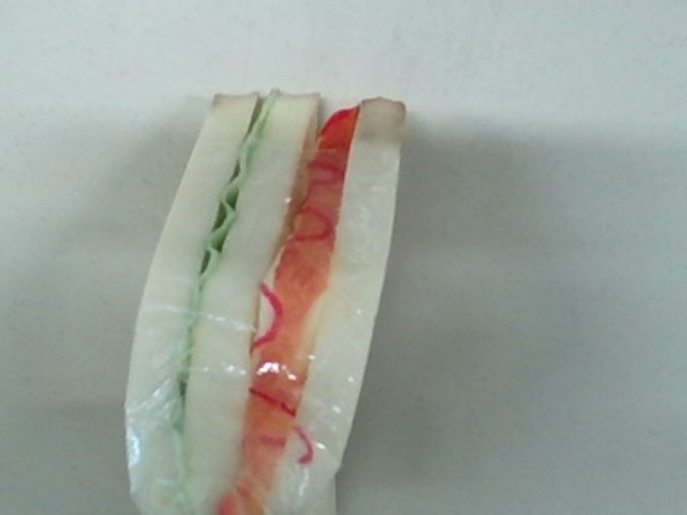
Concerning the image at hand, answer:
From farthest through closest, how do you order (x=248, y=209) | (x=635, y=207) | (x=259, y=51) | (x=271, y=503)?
(x=635, y=207)
(x=259, y=51)
(x=248, y=209)
(x=271, y=503)

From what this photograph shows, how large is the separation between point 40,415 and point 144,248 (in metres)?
0.07

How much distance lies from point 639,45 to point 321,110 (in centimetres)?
8.4

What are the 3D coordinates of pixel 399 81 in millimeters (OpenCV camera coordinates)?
(14, -46, 186)

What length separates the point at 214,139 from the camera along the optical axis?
0.16m

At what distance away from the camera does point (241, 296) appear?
13.3 centimetres

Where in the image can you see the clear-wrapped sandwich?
[264, 349]

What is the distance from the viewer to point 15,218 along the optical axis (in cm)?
18.7

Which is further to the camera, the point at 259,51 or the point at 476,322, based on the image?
the point at 476,322

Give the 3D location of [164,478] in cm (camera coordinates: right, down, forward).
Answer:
(-3.2, 3.9, 11.9)

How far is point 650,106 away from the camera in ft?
0.64

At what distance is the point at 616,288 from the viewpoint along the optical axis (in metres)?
0.21

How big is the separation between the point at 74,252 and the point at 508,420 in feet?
0.46

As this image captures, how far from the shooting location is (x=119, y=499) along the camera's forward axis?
218mm

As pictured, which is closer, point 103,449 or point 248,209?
point 248,209

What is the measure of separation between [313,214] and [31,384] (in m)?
0.12

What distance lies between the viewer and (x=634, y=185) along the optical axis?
0.20 meters

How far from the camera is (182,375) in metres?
0.13
